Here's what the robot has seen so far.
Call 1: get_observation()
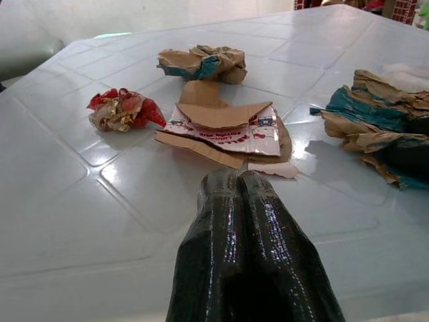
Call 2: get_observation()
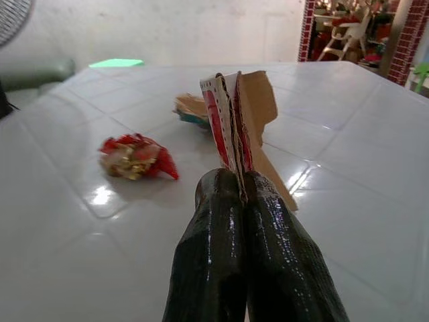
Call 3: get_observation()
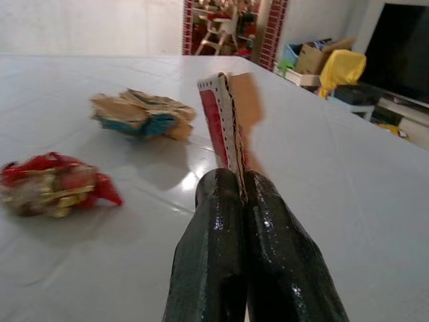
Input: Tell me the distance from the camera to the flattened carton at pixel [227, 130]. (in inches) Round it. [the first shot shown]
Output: About 10in
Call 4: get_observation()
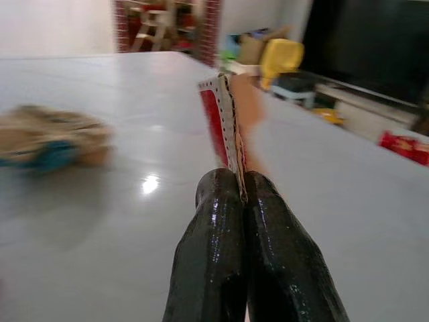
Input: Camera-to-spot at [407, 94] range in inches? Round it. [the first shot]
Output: About 9in
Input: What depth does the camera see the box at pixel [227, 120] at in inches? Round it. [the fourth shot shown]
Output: About 4in
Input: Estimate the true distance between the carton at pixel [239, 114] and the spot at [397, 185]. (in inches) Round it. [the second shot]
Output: About 10in
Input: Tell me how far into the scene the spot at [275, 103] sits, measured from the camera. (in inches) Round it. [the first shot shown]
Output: About 12in
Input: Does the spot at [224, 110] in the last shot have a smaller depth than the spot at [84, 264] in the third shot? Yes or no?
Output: Yes
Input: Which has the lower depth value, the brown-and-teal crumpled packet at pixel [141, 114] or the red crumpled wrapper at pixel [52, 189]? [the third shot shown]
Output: The red crumpled wrapper
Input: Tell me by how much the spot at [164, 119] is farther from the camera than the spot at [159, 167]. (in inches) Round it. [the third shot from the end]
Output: About 6in
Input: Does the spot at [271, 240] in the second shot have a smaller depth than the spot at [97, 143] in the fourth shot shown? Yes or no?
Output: Yes
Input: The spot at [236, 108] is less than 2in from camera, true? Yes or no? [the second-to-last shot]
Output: No
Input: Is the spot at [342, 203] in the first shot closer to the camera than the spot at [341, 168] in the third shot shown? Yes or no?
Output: Yes
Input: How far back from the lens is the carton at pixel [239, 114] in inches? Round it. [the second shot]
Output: About 4in
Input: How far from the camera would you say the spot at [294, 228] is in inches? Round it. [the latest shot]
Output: About 3in
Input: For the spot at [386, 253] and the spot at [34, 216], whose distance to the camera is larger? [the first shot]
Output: The spot at [34, 216]
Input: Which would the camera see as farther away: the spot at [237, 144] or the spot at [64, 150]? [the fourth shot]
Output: The spot at [64, 150]
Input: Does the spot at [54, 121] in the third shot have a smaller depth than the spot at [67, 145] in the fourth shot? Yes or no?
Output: No
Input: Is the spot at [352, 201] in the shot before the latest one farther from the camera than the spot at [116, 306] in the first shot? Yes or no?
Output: Yes
